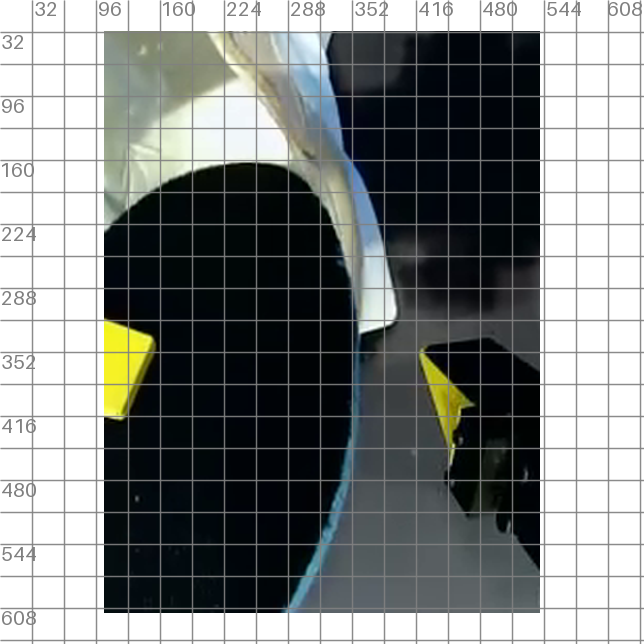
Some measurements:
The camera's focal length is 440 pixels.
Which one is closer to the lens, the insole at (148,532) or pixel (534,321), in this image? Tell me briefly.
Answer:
The insole at (148,532) is nearer.
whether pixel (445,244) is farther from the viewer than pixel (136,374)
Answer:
Yes
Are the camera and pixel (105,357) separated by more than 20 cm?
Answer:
No
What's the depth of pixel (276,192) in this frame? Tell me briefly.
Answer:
Roughly 11.0 cm from the viewpoint.
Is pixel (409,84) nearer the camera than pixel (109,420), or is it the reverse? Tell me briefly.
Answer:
That would be pixel (109,420).
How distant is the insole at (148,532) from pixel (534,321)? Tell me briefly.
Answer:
Looks like 19.5 cm.
